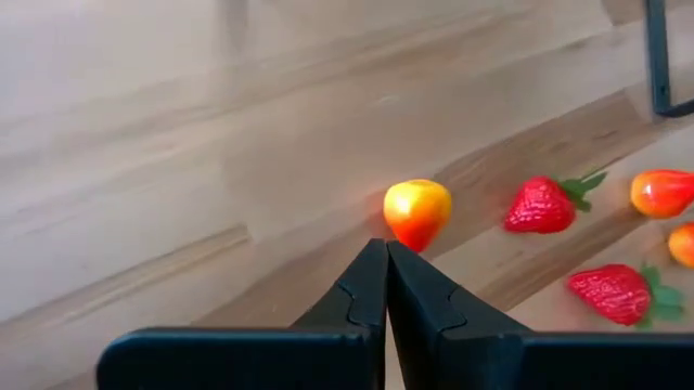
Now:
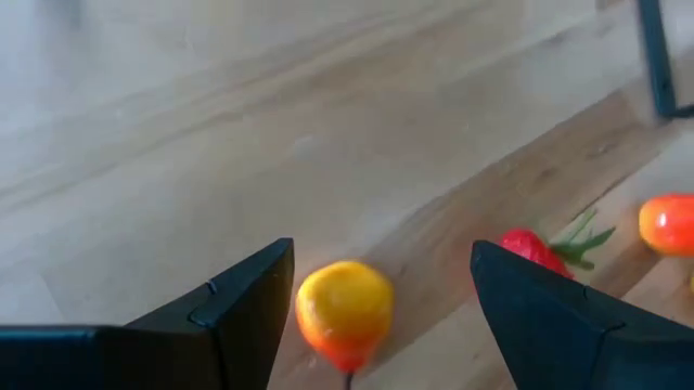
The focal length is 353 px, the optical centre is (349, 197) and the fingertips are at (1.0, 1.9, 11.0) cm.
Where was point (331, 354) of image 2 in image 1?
[408, 235]
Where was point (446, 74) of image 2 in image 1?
[490, 64]
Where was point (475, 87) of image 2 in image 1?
[511, 75]
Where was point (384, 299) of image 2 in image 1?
[446, 203]
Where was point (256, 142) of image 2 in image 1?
[356, 96]
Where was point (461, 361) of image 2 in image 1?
[489, 265]
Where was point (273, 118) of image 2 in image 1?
[367, 81]
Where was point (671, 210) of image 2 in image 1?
[655, 182]
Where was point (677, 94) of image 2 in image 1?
[672, 96]
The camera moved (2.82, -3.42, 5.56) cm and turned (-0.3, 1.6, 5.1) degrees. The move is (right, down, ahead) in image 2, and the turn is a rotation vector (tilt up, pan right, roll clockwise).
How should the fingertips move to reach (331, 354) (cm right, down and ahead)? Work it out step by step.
Same point in image 1: (408, 235)
Lens distortion: small
With the camera's turn undone = (408, 235) rotated by (0.3, -1.6, -5.1) degrees = (401, 228)
Shift in y = 228 − 354 = -126 px
Pixels from centre = 228 − 197 = 31 px
Depth = (focal length × move down − pixels from centre × move ahead) / shift = (353 × (-3.42) − 31 × 5.56) / (-126) = (-1207.26 − 172.36) / (-126) = -1379.62 / (-126) = 10.9 cm
Right of the camera = (x − centre x) × depth / focal length = (331 − 349) × 10.9 / 353 = -0.6 cm
Down from the camera = (y − centre y) × depth / focal length = (354 − 197) × 10.9 / 353 = 4.8 cm
From the fingertips = (right, down, depth) − fingertips = (-0.6, 4.8, 10.9) − (1.0, 1.9, 11.0) = (-1.6, 2.9, -0.1) cm
Between the fingers? no
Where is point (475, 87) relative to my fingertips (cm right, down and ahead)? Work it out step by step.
Same point in image 1: (511, 75)
Lens distortion: small
With the camera's turn undone = (511, 75) rotated by (0.3, -1.6, -5.1) degrees = (488, 61)
Shift in y = 61 − 87 = -26 px
Pixels from centre = 61 − 197 = -136 px
Depth = (focal length × move down − pixels from centre × move ahead) / shift = (353 × (-3.42) − (-136) × 5.56) / (-26) = (-1207.26 − (-756.16)) / (-26) = -451.1 / (-26) = 17.4 cm
Right of the camera = (x − centre x) × depth / focal length = (475 − 349) × 17.4 / 353 = 6.2 cm
Down from the camera = (y − centre y) × depth / focal length = (87 − 197) × 17.4 / 353 = -5.4 cm
From the fingertips = (right, down, depth) − fingertips = (6.2, -5.4, 17.4) − (1.0, 1.9, 11.0) = (5.2, -7.3, 6.4) cm
Between the fingers? no
